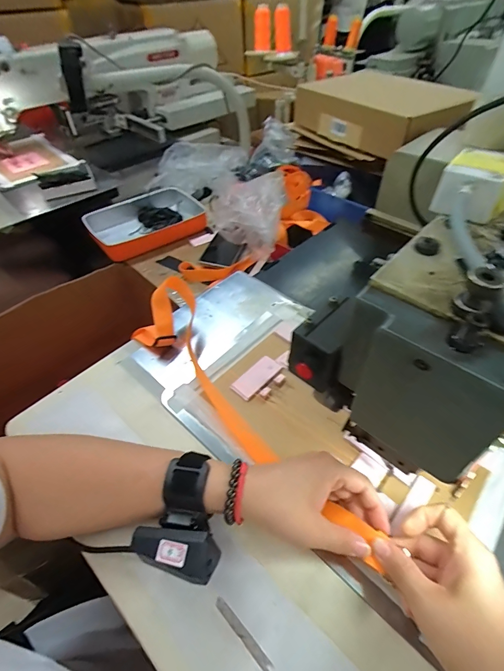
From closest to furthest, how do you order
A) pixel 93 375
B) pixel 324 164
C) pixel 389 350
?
pixel 389 350 → pixel 93 375 → pixel 324 164

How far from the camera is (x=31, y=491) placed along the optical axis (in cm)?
29.9

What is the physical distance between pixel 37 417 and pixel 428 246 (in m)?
0.452

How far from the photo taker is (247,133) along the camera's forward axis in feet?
3.653

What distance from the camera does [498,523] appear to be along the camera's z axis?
0.329 m

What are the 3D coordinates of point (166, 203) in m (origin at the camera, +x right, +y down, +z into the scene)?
(-0.233, -0.358, 0.934)

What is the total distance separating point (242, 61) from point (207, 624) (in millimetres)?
2737

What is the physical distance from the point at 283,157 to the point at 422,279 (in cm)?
93.1

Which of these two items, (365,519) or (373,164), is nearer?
(365,519)

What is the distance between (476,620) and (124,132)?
1.377m

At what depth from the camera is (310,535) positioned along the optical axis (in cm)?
27.7

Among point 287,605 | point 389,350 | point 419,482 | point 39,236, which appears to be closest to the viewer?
point 389,350

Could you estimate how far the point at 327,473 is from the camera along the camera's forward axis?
0.296 metres

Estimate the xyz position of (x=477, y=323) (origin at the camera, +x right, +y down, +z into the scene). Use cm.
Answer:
(11.2, -0.6, 17.1)

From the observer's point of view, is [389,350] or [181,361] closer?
[389,350]

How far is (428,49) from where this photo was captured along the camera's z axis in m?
1.371

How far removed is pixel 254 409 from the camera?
1.388 ft

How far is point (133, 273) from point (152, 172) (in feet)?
1.392

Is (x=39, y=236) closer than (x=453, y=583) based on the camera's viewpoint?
No

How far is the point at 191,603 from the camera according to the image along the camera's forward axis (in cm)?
29.2

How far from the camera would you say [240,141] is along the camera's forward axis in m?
1.089

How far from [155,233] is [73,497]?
0.625 metres

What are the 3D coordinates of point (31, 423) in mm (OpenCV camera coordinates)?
(-264, 106, 413)
